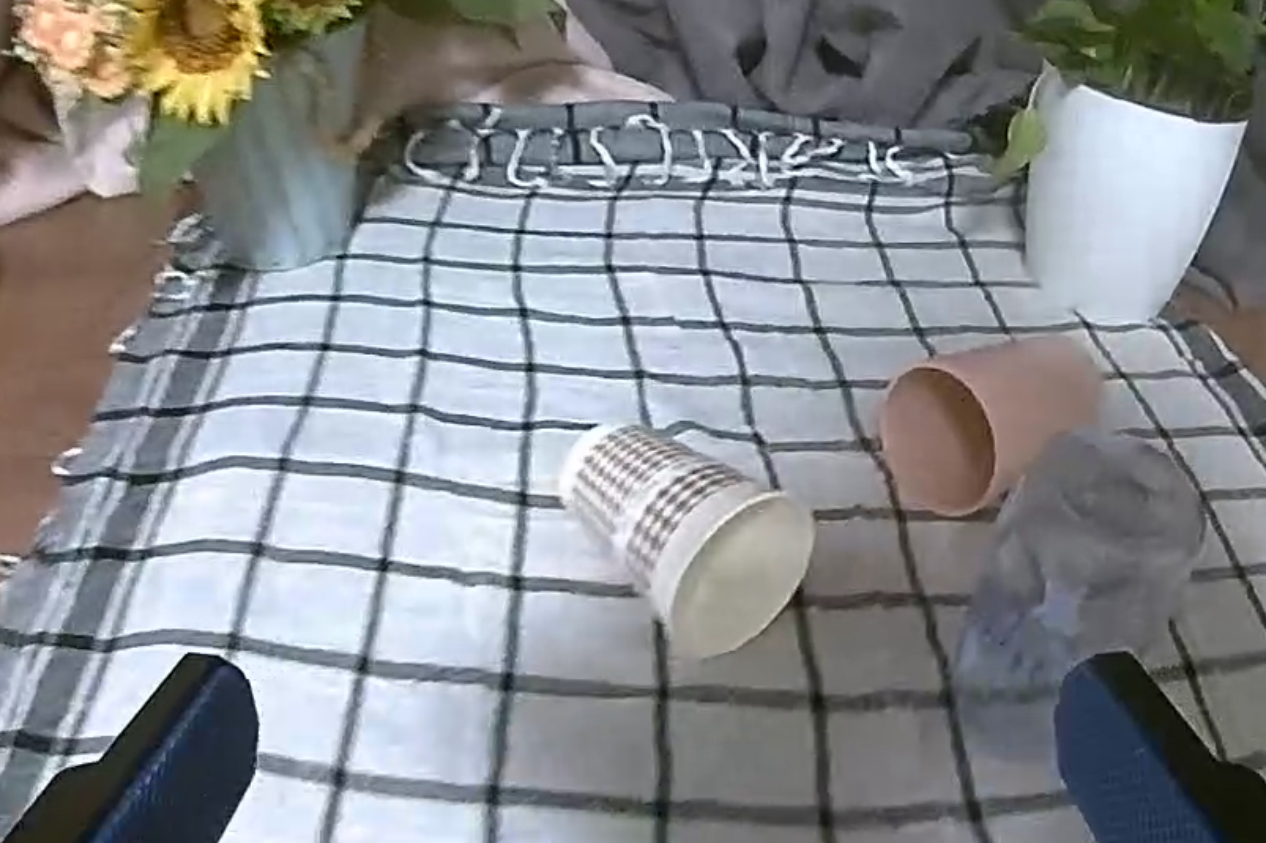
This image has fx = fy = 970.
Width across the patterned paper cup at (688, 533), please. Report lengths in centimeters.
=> 6.0 centimeters
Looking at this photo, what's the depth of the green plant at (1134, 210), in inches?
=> 21.3 inches
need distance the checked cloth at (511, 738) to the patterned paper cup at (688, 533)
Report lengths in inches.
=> 4.1 inches
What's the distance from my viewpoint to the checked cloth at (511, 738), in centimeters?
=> 34.8 centimeters
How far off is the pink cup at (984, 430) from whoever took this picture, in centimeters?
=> 45.2 centimeters
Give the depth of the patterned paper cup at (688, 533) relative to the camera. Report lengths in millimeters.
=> 355 millimeters
